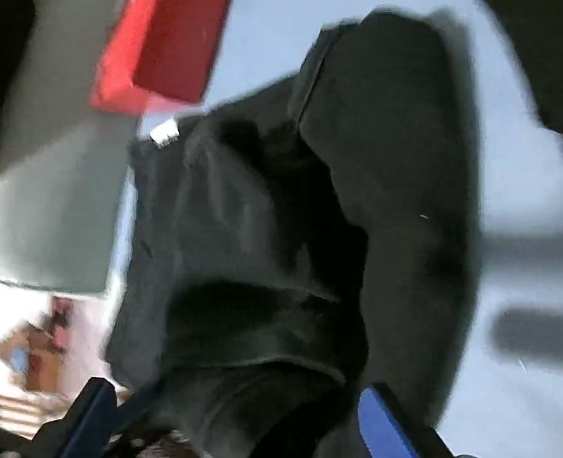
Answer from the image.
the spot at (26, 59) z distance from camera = 15.3 inches
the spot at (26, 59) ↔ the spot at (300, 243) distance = 17.9 inches
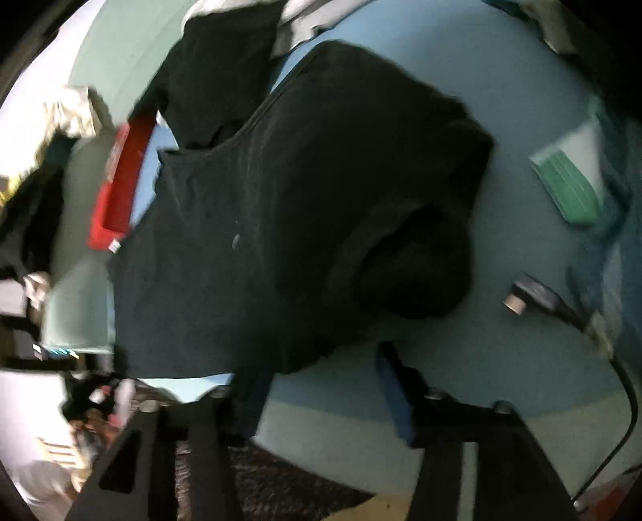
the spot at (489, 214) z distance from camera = 4.1 inches
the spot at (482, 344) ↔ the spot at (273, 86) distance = 11.3 inches
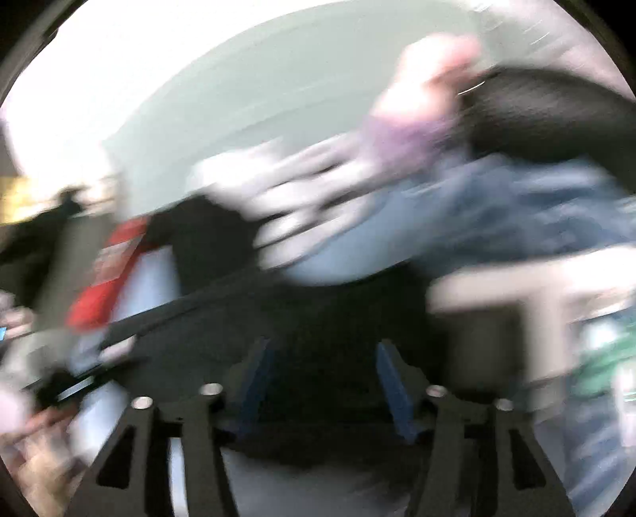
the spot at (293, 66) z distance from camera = 12.5 inches
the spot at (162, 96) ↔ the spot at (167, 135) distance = 4.0 inches
